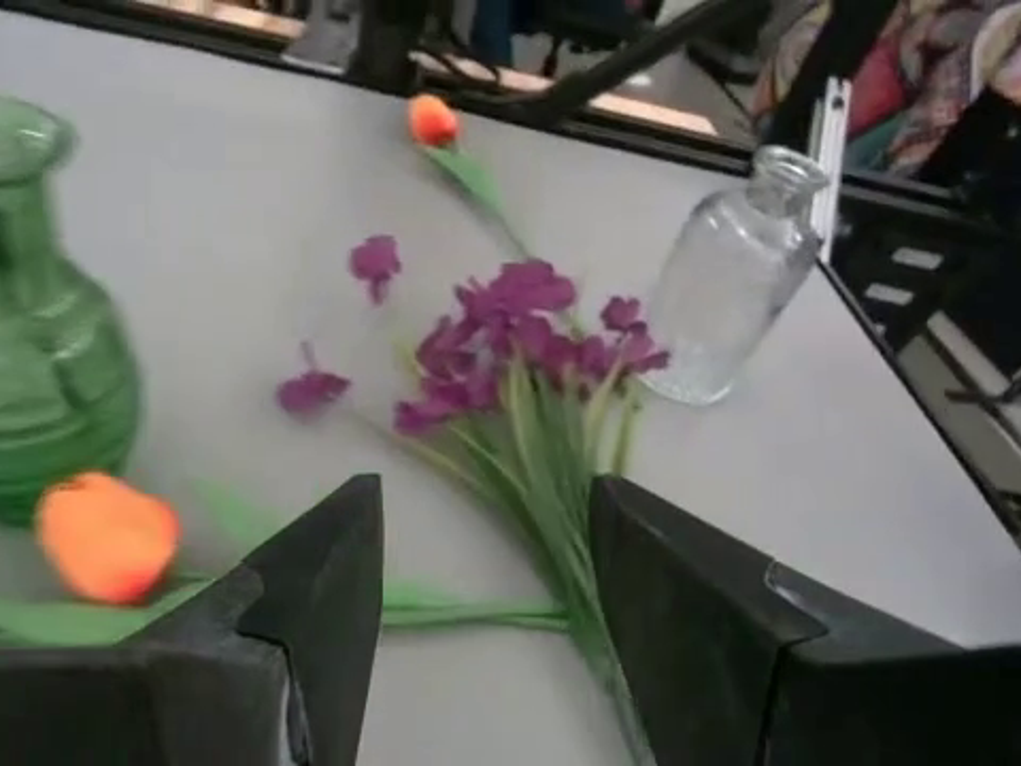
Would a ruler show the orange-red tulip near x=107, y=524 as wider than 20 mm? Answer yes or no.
yes

